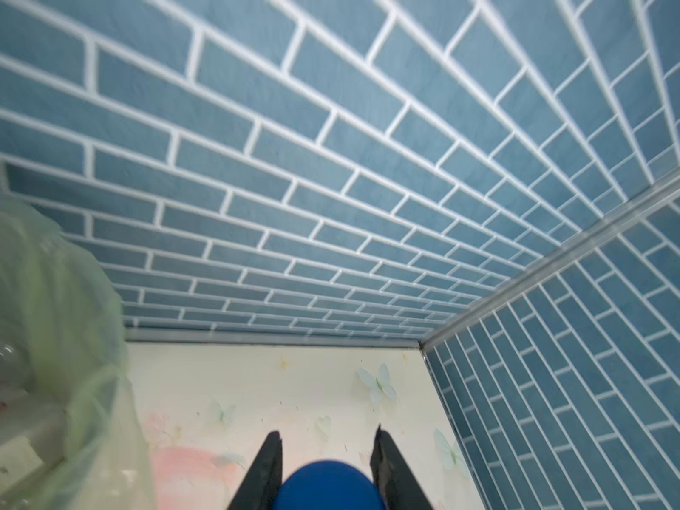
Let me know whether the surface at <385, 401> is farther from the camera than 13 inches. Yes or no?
yes
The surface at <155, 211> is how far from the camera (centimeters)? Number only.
31.7
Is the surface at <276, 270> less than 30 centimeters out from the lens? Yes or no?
no
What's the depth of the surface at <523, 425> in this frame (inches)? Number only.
26.5
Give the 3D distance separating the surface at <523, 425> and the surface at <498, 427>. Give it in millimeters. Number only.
59
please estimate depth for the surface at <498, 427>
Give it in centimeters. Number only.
70.9
